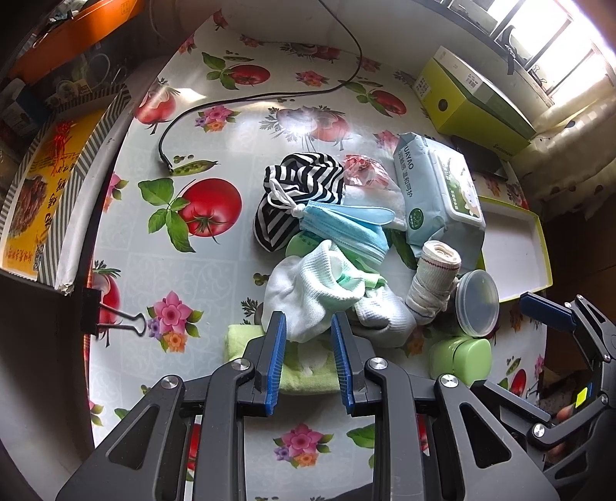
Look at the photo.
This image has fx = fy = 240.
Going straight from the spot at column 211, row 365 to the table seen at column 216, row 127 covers 27.1 centimeters.
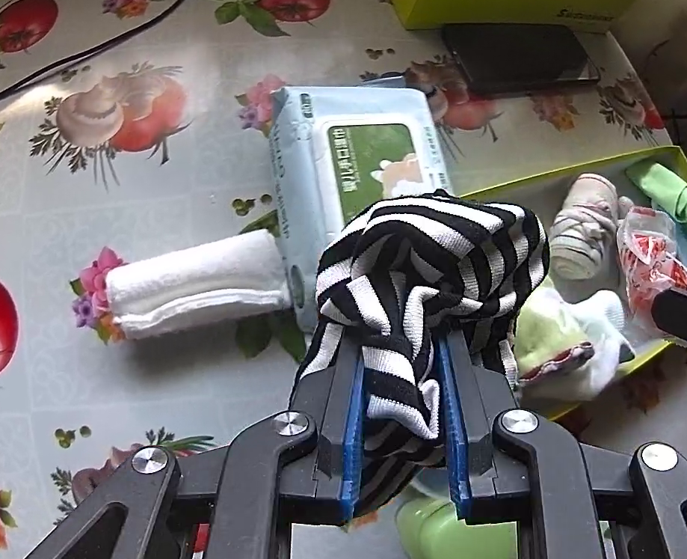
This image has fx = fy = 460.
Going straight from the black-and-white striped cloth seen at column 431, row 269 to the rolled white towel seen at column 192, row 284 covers 17.1 centimeters.
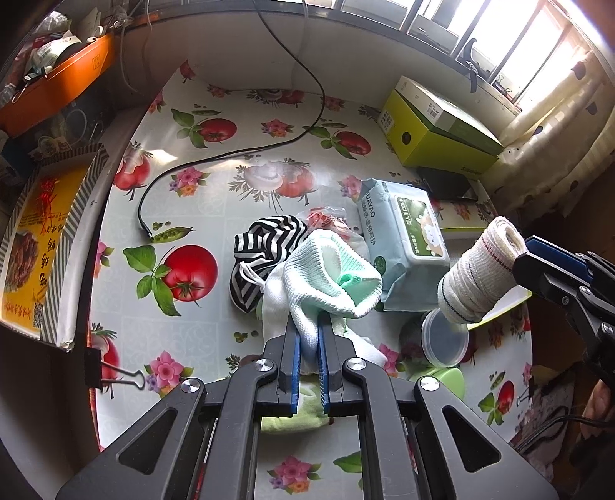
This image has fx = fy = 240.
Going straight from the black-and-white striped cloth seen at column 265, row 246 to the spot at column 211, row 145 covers 22.4 centimeters.
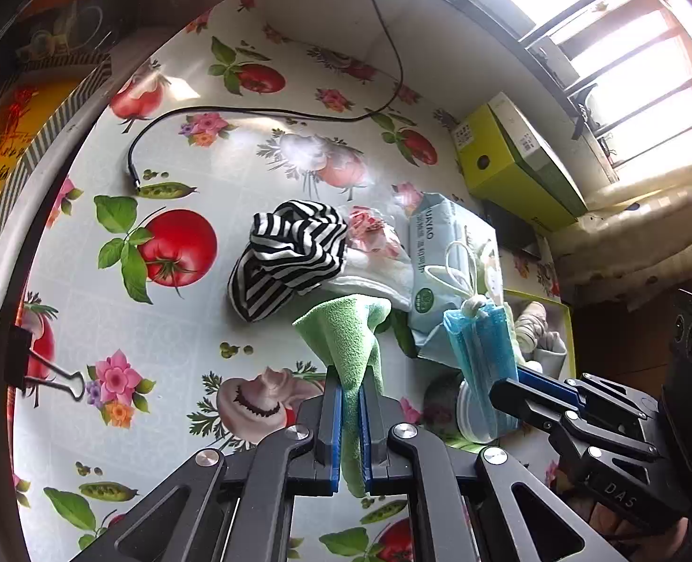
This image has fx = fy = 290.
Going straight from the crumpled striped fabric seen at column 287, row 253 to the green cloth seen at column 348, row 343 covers 10.1 centimeters.
